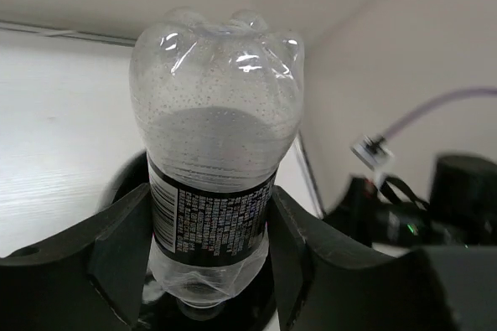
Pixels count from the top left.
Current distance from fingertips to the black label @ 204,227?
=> about 0.029 metres
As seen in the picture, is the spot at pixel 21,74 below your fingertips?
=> no
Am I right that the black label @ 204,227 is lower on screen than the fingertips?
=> yes
